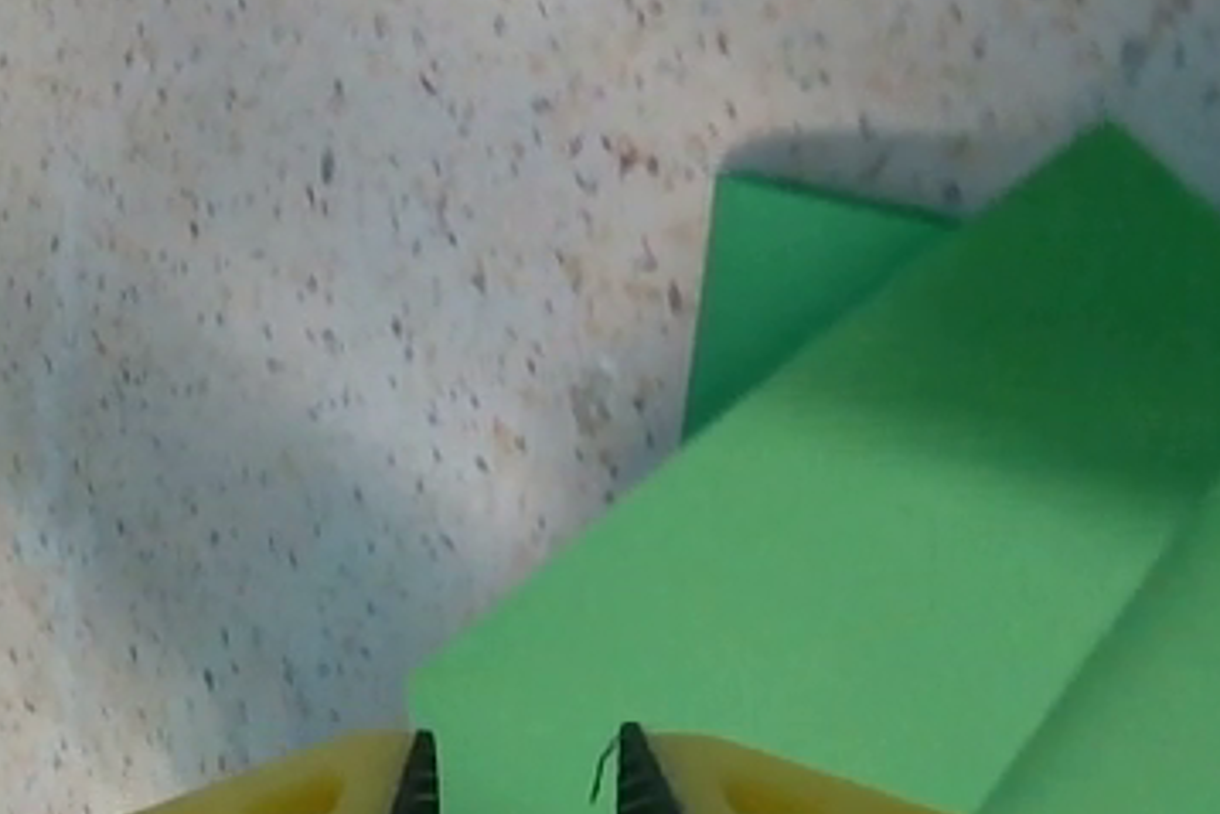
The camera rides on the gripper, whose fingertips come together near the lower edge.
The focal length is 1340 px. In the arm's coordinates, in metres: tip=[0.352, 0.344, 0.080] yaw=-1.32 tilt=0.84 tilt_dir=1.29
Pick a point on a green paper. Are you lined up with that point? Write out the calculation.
Green paper: at (880, 567)
Spot straight below the gripper: (948, 600)
Gap right in the picture ≈ -0.008 m
Gap up in the picture ≈ 0.003 m
Picture right, in the arm's axes = (cos(yaw), sin(yaw)) = (cos(-1.32), sin(-1.32)) = (0.248, -0.969)
Picture up, in the arm's axes = (-sin(yaw), cos(yaw)) = (0.969, 0.248)
Move = gap right × picture right + gap up × picture up = -0.008 × (0.248, -0.969) + 0.003 × (0.969, 0.248) = (0.001, 0.008) m
Target = tip + move = (0.352, 0.344) + (0.001, 0.008) = (0.353, 0.352) m
Length of the move = √(0.001² + 0.008²) = 0.008 m
Lined up (within 0.02 m)? 0.008 < 0.02, so yes
